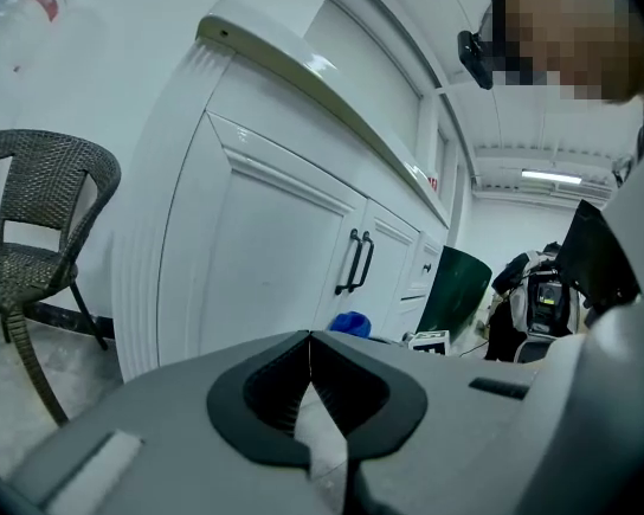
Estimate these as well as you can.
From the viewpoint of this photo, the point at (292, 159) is 8.3 inches away.
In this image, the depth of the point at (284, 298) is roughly 10.4 inches.
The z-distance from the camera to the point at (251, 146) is 6.8 inches.
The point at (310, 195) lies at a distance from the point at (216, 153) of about 5.3 inches.
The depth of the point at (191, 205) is 5.9 inches.
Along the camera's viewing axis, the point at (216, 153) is 6.0 inches out.
